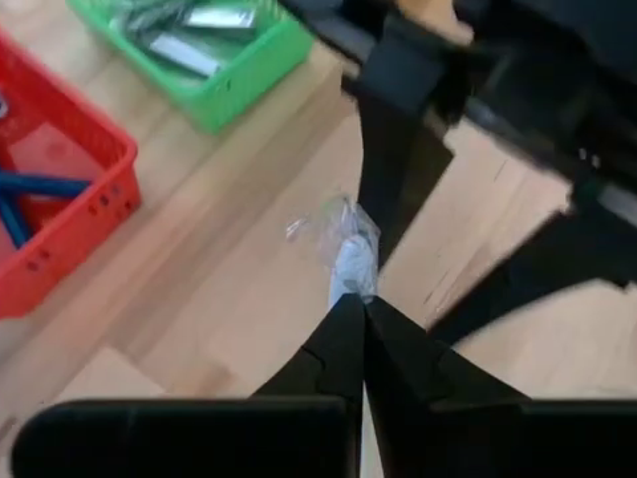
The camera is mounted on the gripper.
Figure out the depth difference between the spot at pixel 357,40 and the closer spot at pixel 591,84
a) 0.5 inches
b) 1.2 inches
b
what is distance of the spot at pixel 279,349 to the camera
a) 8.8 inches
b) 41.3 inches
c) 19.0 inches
a
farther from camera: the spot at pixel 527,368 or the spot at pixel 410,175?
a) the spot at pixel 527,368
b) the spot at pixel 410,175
a
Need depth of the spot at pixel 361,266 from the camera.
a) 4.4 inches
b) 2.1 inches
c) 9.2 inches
a
